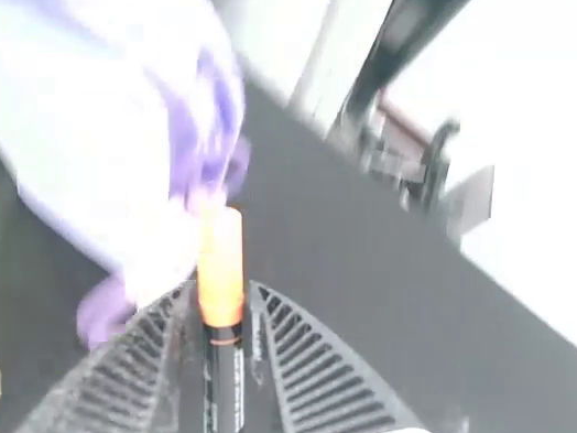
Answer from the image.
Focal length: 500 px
| the orange-tipped marker at (220,248) depth estimate | 12.5 cm |
| point (224,323) depth estimate | 12.9 cm |
| depth gap point (290,14) vs point (248,107) | 8.9 cm |
| the orange-tipped marker at (220,248) distance from point (317,283) | 25.3 cm |
| point (317,283) z-depth | 37.2 cm |
| point (458,361) depth (from camera) | 40.1 cm |
